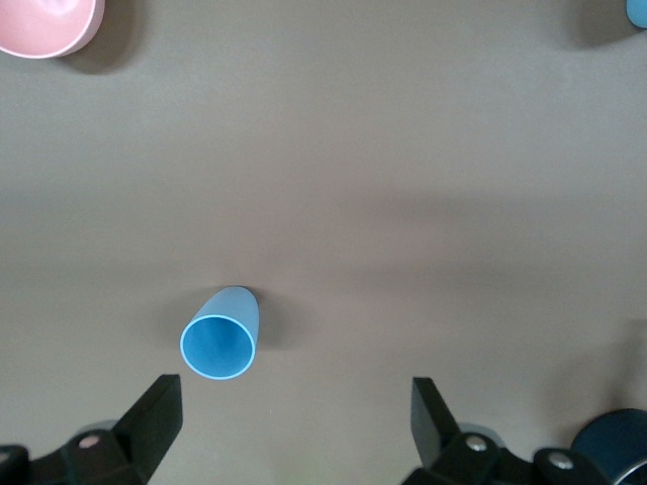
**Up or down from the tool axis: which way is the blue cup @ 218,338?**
It's down in the gripper's frame.

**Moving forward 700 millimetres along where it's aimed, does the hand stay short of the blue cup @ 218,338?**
no

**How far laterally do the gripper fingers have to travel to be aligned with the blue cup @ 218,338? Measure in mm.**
117 millimetres left or so.

